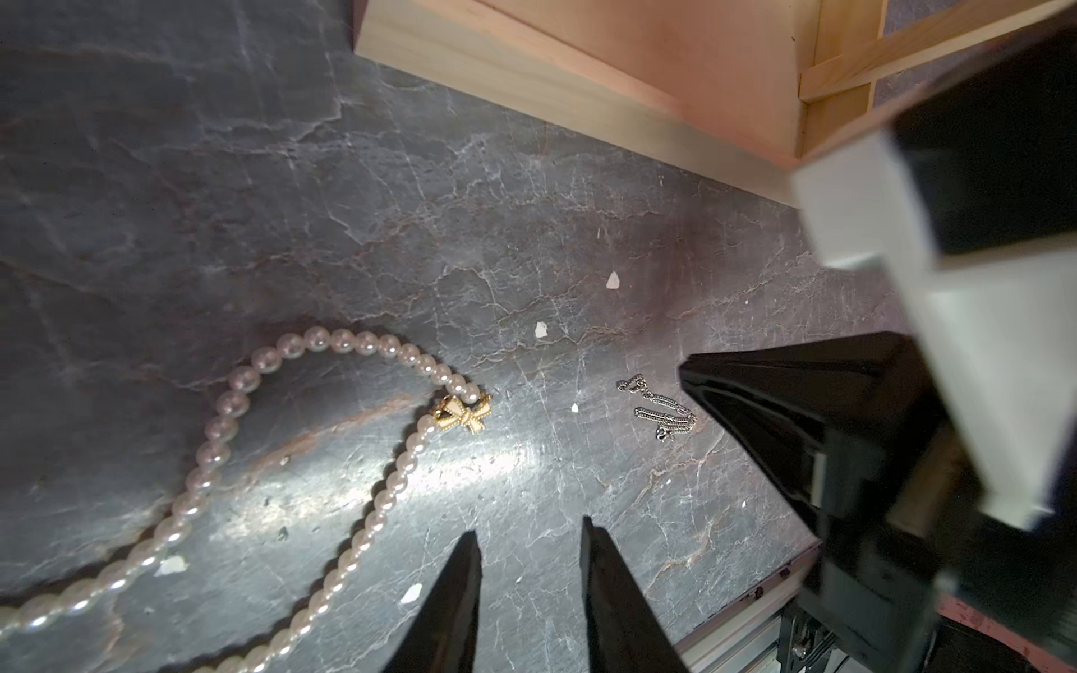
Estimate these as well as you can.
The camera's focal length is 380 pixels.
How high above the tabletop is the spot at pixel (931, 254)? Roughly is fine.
0.12 meters
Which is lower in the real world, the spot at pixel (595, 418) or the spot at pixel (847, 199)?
the spot at pixel (595, 418)
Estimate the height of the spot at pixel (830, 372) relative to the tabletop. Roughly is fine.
0.09 meters
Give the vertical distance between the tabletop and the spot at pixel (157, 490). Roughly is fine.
0.00 meters
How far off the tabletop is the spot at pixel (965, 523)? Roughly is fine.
0.13 meters
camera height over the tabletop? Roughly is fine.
0.14 meters
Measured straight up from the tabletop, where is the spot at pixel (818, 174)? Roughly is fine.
0.10 meters
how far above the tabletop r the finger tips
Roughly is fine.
0.07 meters
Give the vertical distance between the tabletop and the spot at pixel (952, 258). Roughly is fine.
0.12 meters
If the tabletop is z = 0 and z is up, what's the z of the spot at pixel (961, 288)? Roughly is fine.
0.12 meters
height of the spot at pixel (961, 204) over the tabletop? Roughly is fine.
0.12 meters
